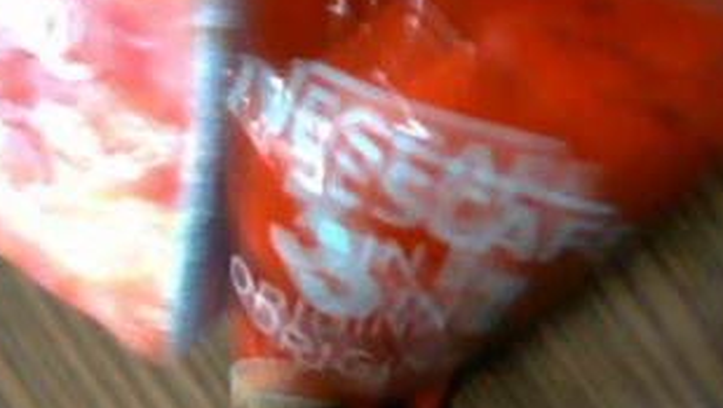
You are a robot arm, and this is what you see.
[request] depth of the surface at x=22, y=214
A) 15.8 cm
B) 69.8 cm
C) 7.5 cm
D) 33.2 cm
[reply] C
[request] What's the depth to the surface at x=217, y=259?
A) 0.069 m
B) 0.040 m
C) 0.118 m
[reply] A
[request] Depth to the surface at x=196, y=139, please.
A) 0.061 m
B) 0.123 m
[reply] A
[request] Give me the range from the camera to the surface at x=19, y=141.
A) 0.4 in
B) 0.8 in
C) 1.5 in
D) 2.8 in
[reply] D
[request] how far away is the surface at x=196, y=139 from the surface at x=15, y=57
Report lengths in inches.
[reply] 0.8 in
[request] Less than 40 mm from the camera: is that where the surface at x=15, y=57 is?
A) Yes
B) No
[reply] B
